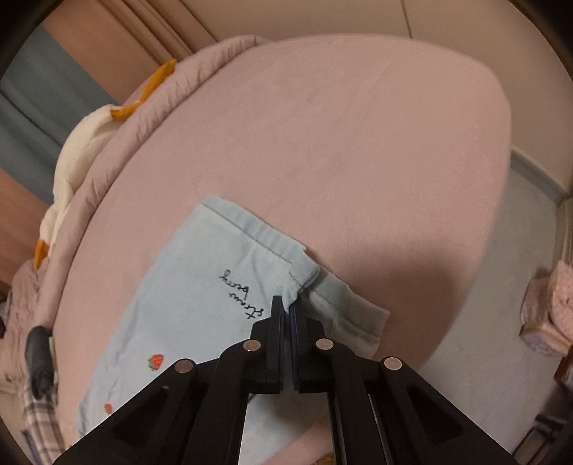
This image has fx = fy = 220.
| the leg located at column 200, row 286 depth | 147 mm. |
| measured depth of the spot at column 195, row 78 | 459 mm. |
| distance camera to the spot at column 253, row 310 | 124 mm. |
